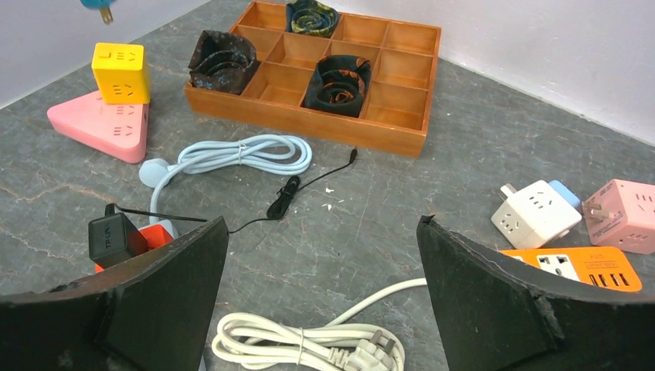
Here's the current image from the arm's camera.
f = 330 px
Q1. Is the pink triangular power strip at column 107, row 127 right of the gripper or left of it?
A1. left

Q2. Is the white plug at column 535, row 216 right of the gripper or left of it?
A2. right

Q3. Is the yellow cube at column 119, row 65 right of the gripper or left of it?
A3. left

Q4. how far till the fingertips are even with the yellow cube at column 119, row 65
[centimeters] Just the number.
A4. 31.9

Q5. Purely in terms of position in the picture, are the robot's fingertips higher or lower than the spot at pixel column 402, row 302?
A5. higher

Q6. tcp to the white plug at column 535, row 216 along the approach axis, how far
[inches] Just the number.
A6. 4.5

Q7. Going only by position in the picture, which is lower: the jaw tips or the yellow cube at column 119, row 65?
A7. the jaw tips

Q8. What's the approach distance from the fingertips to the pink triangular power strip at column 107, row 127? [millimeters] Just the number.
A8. 262

